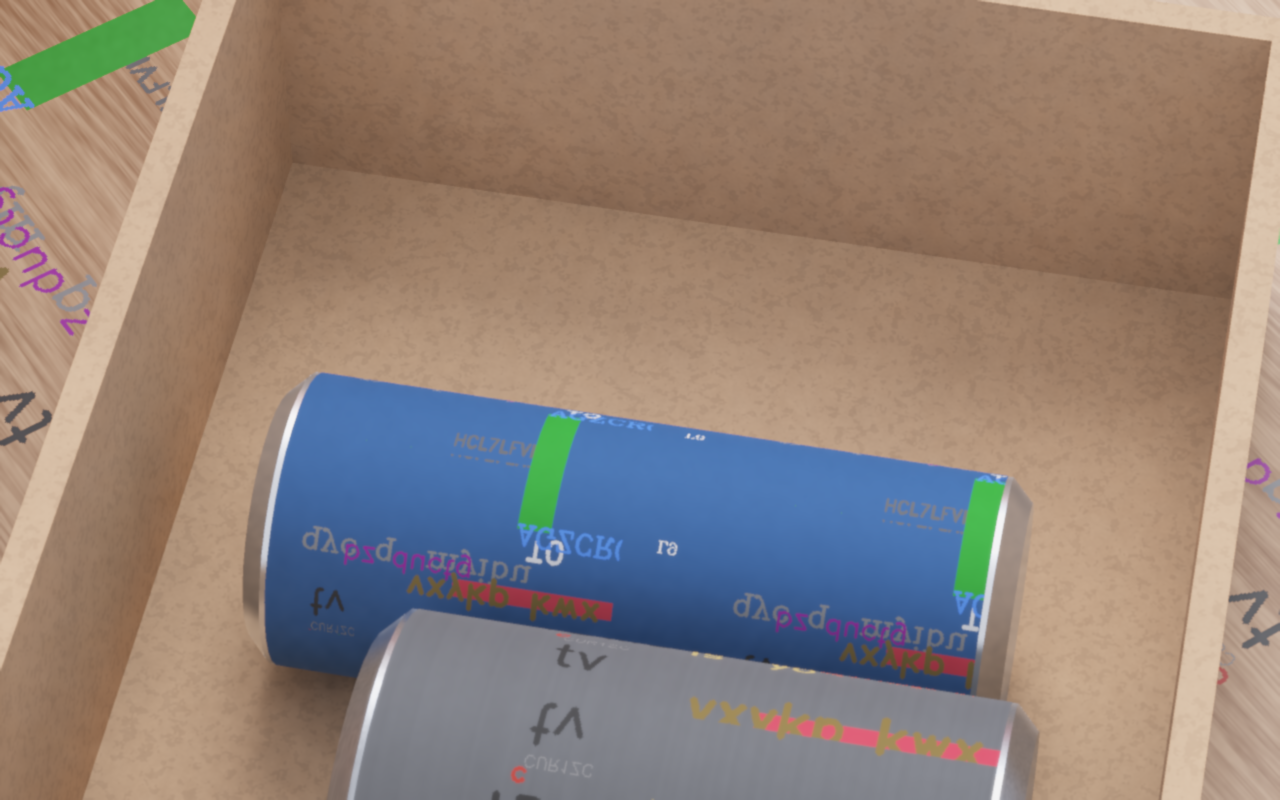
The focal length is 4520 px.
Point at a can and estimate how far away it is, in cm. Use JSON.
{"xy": [624, 538], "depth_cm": 77.8}
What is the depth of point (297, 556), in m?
0.784
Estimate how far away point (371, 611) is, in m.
0.786
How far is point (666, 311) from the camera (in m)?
0.877
